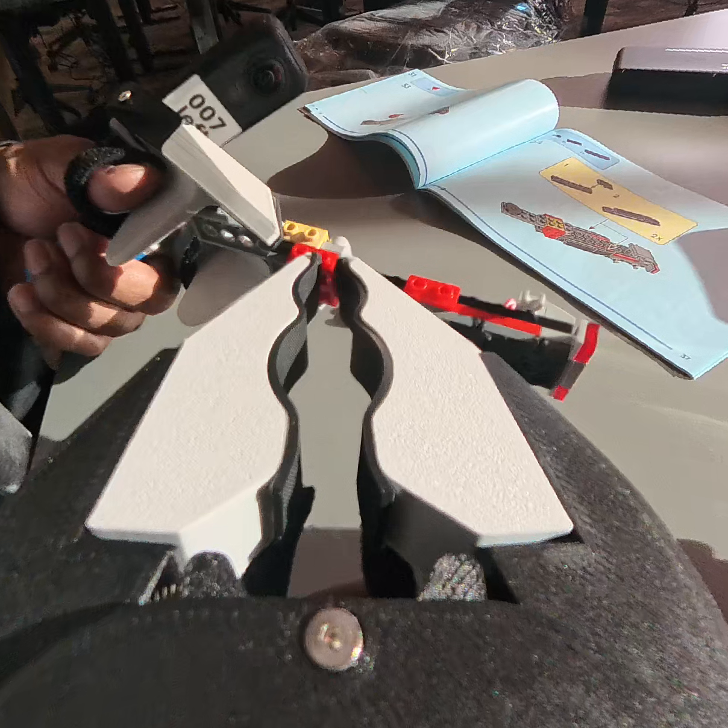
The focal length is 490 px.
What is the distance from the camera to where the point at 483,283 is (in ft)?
0.870

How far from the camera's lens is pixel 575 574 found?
66 millimetres

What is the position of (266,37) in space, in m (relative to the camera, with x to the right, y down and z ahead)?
(-0.051, -0.173, 0.232)

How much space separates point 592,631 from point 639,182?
327mm

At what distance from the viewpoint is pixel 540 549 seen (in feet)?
0.226

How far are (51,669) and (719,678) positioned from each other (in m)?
0.069

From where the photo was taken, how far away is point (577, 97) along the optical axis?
39.4 cm

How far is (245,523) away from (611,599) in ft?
0.155

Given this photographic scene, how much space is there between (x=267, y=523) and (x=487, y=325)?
8.9cm

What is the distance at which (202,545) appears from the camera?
0.216 ft

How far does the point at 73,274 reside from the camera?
0.207 m

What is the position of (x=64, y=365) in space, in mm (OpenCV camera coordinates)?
(-158, -2, 248)

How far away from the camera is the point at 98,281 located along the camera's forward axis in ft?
0.656

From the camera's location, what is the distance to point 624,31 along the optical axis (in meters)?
0.479

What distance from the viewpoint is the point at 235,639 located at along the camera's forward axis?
0.176 ft

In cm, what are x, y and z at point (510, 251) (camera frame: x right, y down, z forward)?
(8.3, -6.8, 27.7)
